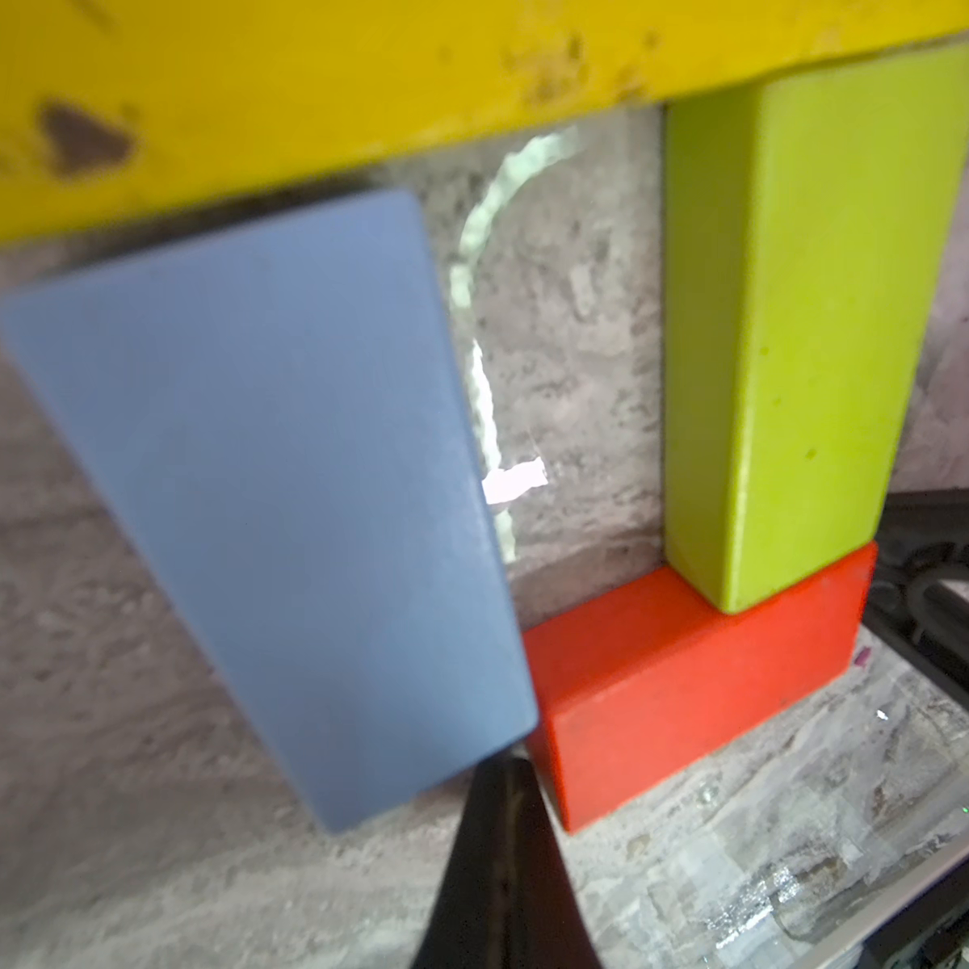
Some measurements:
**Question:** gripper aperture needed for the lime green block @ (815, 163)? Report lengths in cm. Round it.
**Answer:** 3

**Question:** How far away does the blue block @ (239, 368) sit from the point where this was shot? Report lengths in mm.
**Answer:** 39

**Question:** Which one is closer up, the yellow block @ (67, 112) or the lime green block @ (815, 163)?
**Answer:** yellow block

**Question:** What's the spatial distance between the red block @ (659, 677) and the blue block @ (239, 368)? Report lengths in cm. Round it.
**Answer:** 7

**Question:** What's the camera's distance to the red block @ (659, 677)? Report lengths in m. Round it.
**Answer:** 0.08

